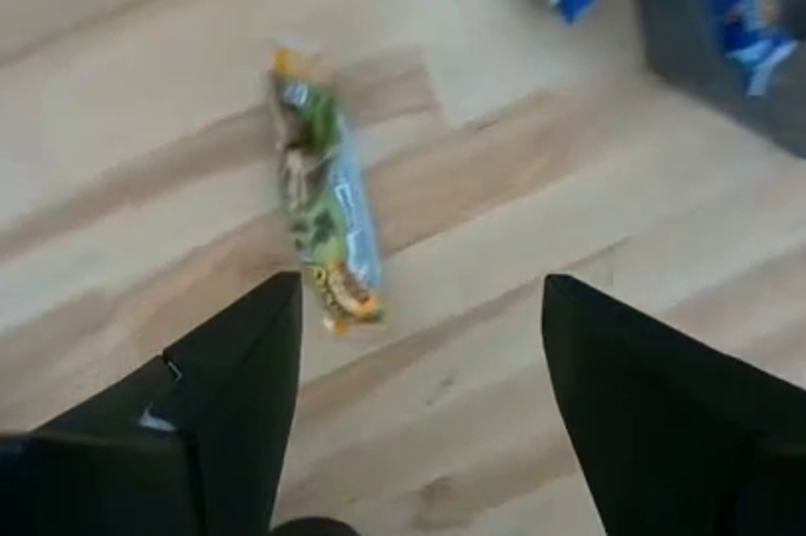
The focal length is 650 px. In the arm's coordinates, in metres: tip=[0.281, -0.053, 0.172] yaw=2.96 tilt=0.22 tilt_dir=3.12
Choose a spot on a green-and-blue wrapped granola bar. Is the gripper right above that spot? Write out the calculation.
Green-and-blue wrapped granola bar: at (326, 213)
Spot straight below the gripper: (310, 124)
Error right in the picture ≈ 0.006 m
Error up in the picture ≈ -0.038 m
Picture right, in the arm's axes = (cos(yaw), sin(yaw)) = (cos(2.96), sin(2.96)) = (-0.984, 0.181)
Picture up, in the arm's axes = (-sin(yaw), cos(yaw)) = (-0.181, -0.984)
Move = error right * picture right + error up * picture up = 0.006 * (-0.984, 0.181) + (-0.038) * (-0.181, -0.984) = (0.001, 0.038) m
New position = tip + move = (0.281, -0.053) + (0.001, 0.038) = (0.282, -0.015) m
Distance to move = sqrt(0.001^2 + 0.038^2) = 0.038 m
Lined up (within 0.02 m)? 0.038 >= 0.02, so no
